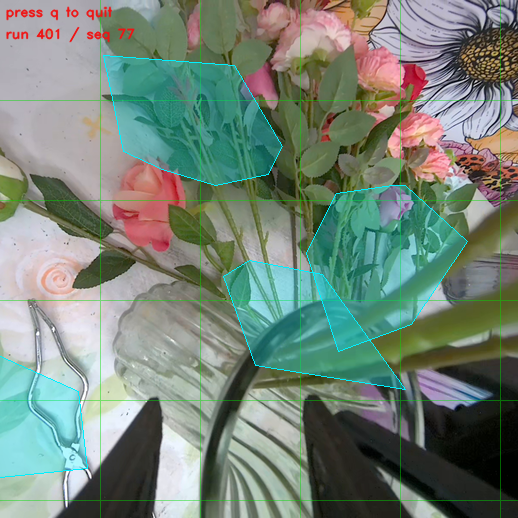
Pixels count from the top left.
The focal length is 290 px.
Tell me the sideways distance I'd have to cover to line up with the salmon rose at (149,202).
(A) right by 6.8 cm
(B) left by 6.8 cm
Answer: (B)
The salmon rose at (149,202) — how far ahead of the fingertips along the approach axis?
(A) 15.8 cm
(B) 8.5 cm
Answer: (A)
